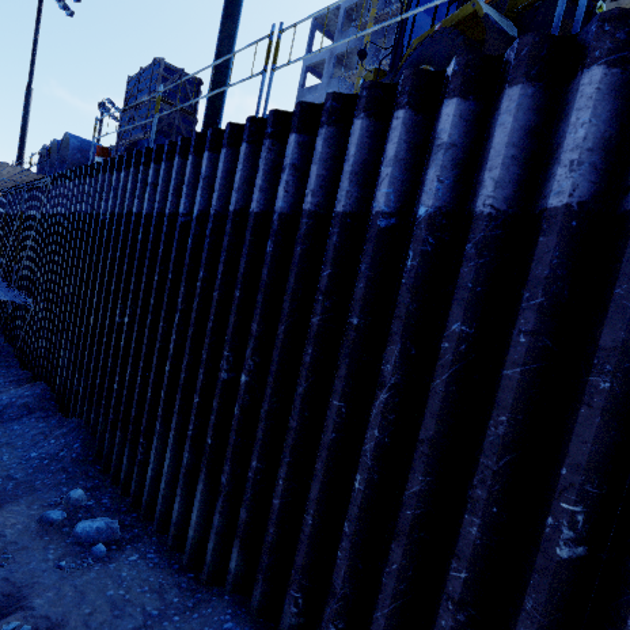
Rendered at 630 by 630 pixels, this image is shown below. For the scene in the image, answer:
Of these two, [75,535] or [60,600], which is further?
[75,535]

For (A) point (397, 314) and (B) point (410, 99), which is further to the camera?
(B) point (410, 99)

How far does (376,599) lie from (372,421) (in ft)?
4.88

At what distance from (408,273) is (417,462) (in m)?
1.55

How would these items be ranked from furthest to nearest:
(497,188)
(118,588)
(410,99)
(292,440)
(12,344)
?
(12,344)
(118,588)
(292,440)
(410,99)
(497,188)

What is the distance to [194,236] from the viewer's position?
655 cm

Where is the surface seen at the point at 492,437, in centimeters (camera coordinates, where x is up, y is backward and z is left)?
(-87, -306, -123)

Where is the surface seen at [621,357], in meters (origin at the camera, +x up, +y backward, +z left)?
(-0.26, -2.63, -1.79)

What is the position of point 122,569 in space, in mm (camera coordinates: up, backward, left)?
(-3348, -5363, 2531)

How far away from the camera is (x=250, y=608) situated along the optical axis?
4.60m

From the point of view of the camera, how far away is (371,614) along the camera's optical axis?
359 centimetres

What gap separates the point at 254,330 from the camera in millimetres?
5168

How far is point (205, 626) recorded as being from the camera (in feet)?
14.4

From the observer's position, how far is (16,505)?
6.72 metres

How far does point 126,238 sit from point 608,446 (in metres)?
8.55

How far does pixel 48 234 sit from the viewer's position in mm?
13369

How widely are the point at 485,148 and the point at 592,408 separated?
2048mm

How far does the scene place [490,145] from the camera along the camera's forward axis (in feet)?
11.2

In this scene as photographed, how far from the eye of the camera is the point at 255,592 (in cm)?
457

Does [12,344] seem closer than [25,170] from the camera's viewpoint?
No

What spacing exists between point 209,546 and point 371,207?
4517 mm

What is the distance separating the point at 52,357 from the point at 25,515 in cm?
629

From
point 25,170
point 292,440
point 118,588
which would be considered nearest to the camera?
point 292,440
